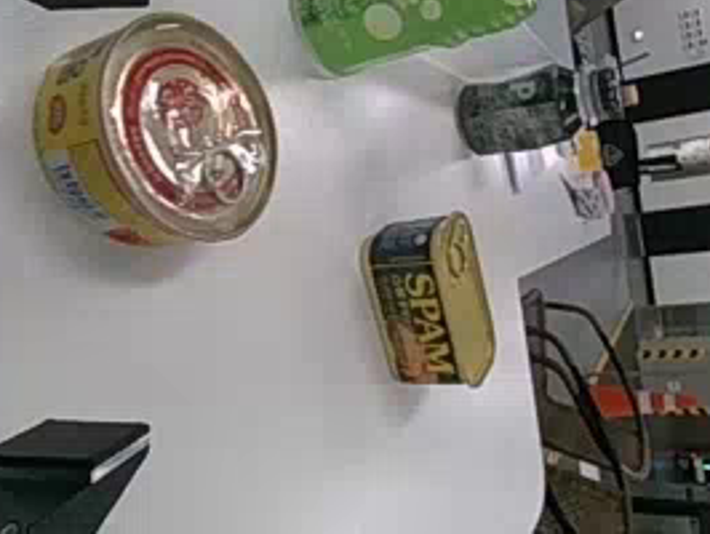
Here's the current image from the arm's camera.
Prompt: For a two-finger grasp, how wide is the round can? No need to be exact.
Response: about 8 cm

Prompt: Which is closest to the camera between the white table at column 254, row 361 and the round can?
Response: the round can

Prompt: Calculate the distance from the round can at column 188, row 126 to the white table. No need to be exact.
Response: about 11 cm

